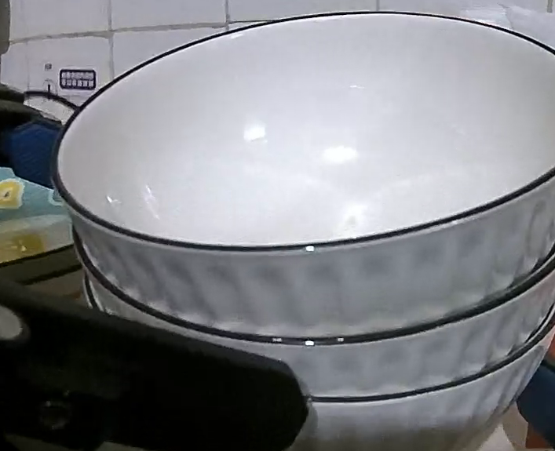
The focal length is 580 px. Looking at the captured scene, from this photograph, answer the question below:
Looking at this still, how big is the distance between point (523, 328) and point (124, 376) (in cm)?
6.3

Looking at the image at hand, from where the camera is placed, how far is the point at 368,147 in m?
0.167

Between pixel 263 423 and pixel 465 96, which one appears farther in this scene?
pixel 465 96

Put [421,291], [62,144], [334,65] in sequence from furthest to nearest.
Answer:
[334,65] > [62,144] > [421,291]

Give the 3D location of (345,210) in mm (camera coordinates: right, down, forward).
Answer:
(19, -4, 165)

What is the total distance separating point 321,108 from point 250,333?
0.100 meters

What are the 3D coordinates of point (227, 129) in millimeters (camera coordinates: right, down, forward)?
(-14, -27, 164)

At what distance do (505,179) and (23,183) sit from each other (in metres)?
0.304

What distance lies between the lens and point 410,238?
0.073m

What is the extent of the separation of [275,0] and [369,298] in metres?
0.491

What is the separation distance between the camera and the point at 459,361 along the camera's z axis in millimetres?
84

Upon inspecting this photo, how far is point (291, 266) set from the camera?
0.248 feet

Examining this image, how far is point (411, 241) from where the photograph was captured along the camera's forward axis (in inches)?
2.89

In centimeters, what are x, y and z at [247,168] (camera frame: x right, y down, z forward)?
(-0.9, -1.6, 16.5)

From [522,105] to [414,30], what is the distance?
0.039 metres

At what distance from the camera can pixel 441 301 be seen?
0.080 m

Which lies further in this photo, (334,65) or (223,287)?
(334,65)

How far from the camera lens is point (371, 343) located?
0.265 ft

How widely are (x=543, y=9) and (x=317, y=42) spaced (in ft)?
1.138

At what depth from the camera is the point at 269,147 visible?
0.553 ft

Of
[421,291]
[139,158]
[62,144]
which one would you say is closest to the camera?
[421,291]

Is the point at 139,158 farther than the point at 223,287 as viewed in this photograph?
Yes

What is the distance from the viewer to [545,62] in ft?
0.403
